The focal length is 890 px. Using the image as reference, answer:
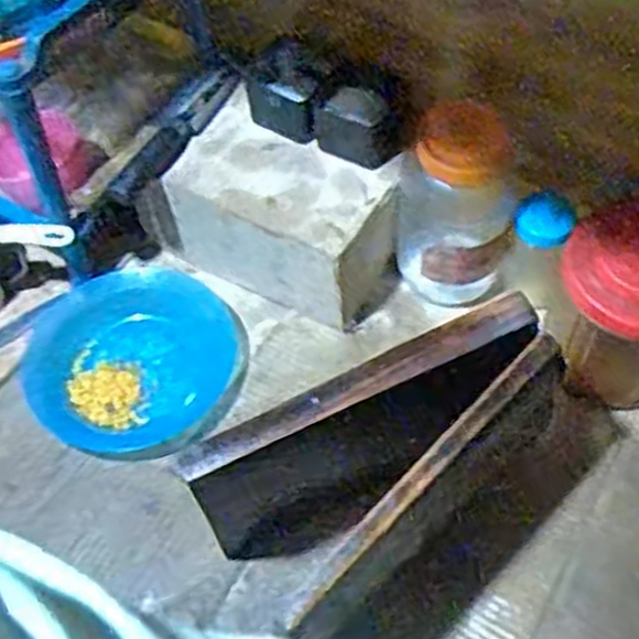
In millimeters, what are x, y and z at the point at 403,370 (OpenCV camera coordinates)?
(64, 38, 671)

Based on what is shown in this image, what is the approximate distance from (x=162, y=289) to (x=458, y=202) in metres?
0.350

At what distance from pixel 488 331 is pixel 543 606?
27.9 cm

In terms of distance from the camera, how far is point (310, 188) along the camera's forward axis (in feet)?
2.975

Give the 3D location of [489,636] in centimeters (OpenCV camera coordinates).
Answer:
(15.0, 27.6, 78.4)

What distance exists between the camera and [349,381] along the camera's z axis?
67.3 cm

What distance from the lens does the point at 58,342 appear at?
3.162 ft

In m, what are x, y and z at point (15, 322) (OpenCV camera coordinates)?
(-0.314, 0.000, 0.975)

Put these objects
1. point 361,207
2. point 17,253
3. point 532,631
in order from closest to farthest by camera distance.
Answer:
point 532,631
point 361,207
point 17,253

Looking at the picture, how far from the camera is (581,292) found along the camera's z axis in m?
0.783

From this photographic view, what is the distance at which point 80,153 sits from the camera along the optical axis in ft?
3.109

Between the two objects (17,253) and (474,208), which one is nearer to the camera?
(474,208)

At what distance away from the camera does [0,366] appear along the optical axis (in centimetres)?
95.2

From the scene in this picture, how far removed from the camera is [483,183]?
82.3 cm

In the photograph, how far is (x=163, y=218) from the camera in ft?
3.080

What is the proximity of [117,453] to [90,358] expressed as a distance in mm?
115

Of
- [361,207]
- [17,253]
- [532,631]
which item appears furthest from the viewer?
[17,253]

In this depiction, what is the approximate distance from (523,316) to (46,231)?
0.479 meters

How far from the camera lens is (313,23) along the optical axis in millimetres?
889

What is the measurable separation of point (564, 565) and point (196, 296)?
47.6 cm

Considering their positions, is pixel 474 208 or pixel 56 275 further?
pixel 56 275

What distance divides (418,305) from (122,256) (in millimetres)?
329

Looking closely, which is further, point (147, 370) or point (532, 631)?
point (147, 370)
